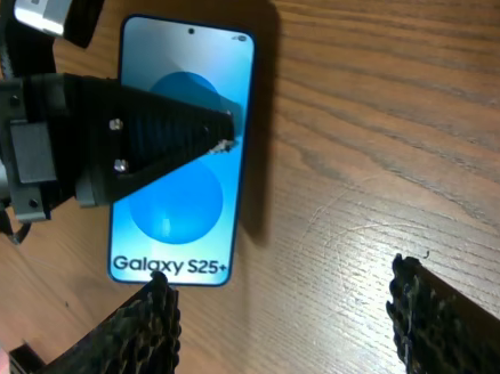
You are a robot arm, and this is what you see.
**Question:** How far must the end effector move forward until its tips are level with the phone at pixel x=187, y=61? Report lengths in cm. Round it. Number only.
**Answer:** 14

**Question:** up or down in the picture so the gripper points at the phone at pixel x=187, y=61
**Answer:** up

**Question:** Would the gripper have to move left or right to meet the phone at pixel x=187, y=61?
**Answer:** left

